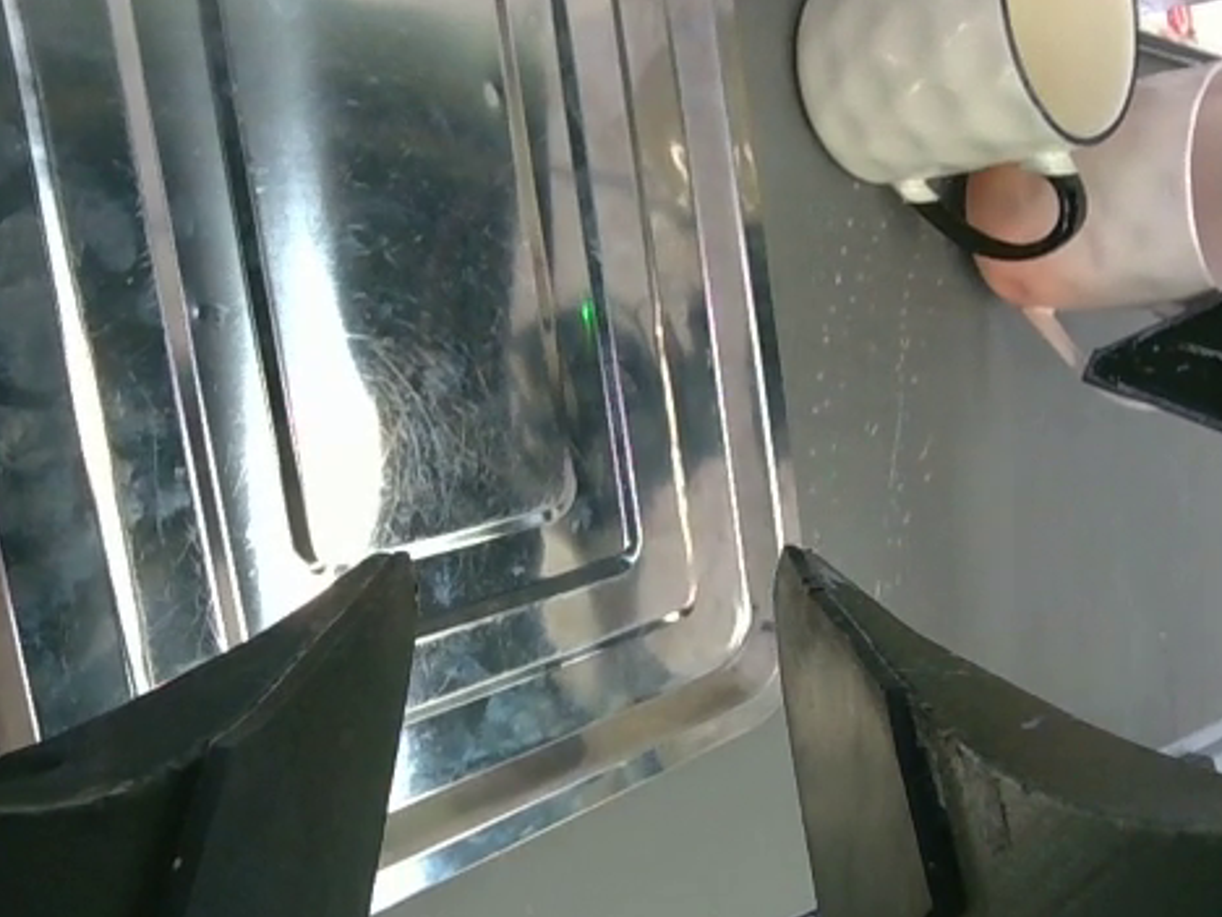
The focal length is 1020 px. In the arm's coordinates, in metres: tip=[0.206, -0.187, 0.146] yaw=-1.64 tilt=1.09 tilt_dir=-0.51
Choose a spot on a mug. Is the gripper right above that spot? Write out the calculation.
Mug: at (970, 45)
Spot straight below the gripper: (265, 549)
Error right in the image ~ 0.189 m
Error up in the image ~ 0.151 m
Image right, in the arm's axes = (cos(yaw), sin(yaw)) = (cos(-1.64), sin(-1.64)) = (-0.069, -0.998)
Image up, in the arm's axes = (-sin(yaw), cos(yaw)) = (0.998, -0.069)
Move = error right * image right + error up * image up = 0.189 * (-0.069, -0.998) + 0.151 * (0.998, -0.069) = (0.138, -0.199) m
New position = tip + move = (0.206, -0.187) + (0.138, -0.199) = (0.344, -0.386) m
Length of the move = sqrt(0.138**2 + (-0.199)**2) = 0.242 m
Lined up (within 0.02 m)? 0.242 >= 0.02, so no
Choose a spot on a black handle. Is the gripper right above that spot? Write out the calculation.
Black handle: at (1069, 189)
Spot straight below the gripper: (265, 549)
Error right in the image ~ 0.245 m
Error up in the image ~ 0.116 m
Image right, in the arm's axes = (cos(yaw), sin(yaw)) = (cos(-1.64), sin(-1.64)) = (-0.069, -0.998)
Image up, in the arm's axes = (-sin(yaw), cos(yaw)) = (0.998, -0.069)
Move = error right * image right + error up * image up = 0.245 * (-0.069, -0.998) + 0.116 * (0.998, -0.069) = (0.099, -0.253) m
New position = tip + move = (0.206, -0.187) + (0.099, -0.253) = (0.305, -0.440) m
Length of the move = sqrt(0.099**2 + (-0.253)**2) = 0.272 m
Lined up (within 0.02 m)? 0.272 >= 0.02, so no
